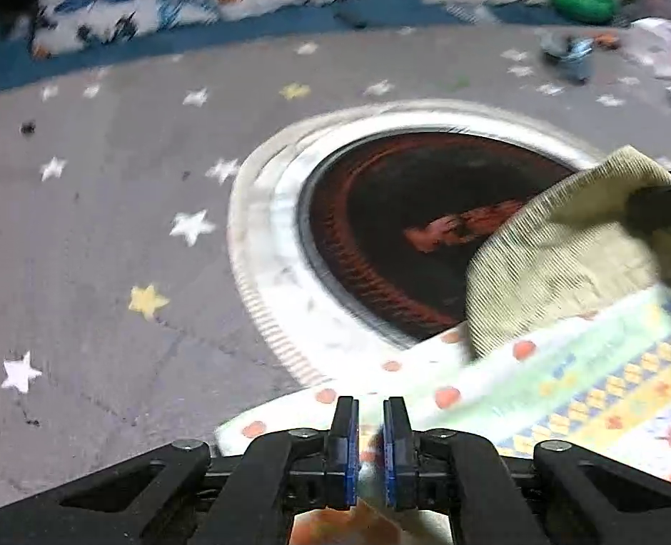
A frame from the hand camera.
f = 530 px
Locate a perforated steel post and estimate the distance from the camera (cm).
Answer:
perforated steel post not found
How far apart, point to point, are the spot at [583, 416] and the spot at [439, 135], in cm? Number only.
Answer:
26.8
Locate the grey star-print table with one point.
Answer:
[68, 279]
What's the depth to the spot at [461, 250], in cm? Number only.
Answer:
30.7
